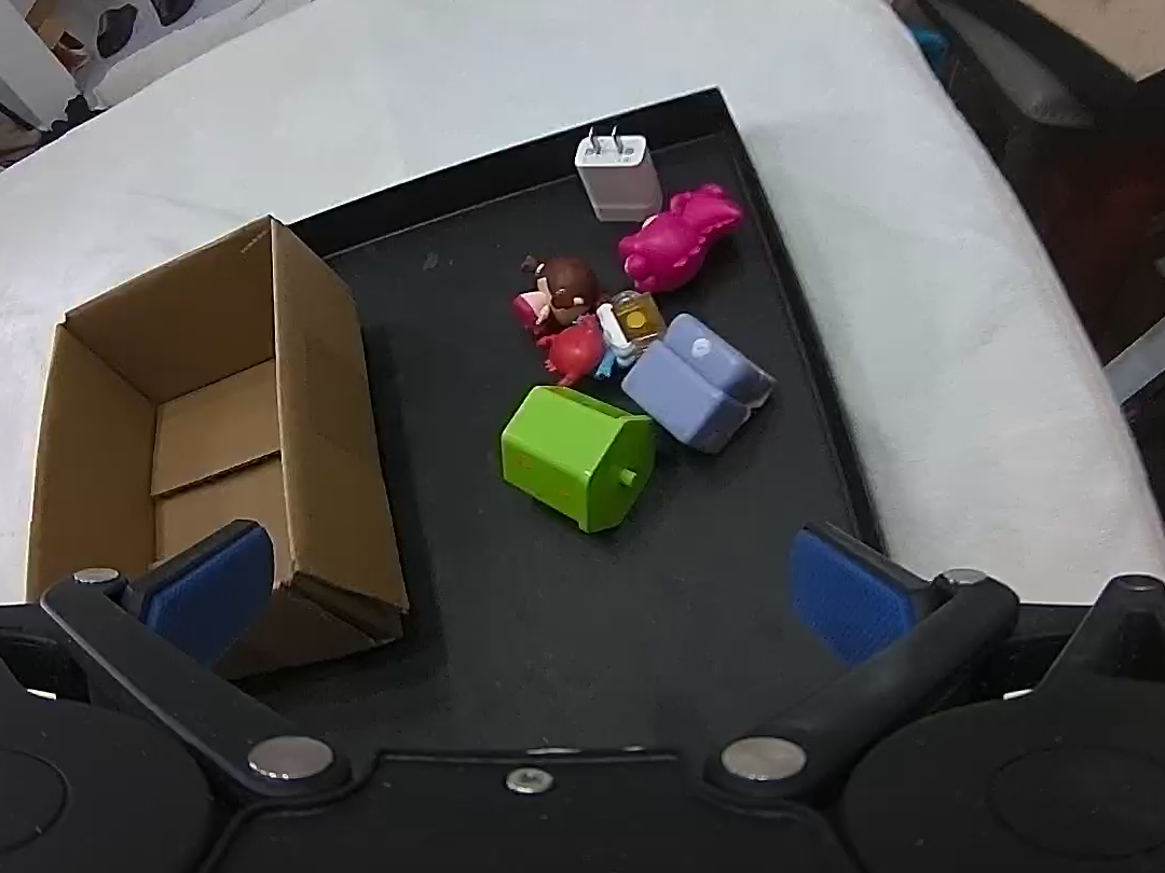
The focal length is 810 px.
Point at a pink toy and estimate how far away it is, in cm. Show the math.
Pixel: (679, 239)
Opposite edges: (630, 282), (730, 197)
Apparent span = √((730 − 630)² + (282 − 197)²) = 131 px
Physical span ≈ 6.4 cm
Distance from the camera = focal length × physical span / apparent span = 810 × 6.4 / 131 = 39.6 cm
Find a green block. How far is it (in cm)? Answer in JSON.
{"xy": [574, 458], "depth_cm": 30.7}
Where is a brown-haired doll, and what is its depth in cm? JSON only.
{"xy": [562, 289], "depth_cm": 37.7}
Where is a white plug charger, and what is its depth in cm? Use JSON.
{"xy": [617, 176], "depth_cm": 39.2}
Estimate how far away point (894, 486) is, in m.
0.30
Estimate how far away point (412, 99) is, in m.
0.56
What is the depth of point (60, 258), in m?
0.62
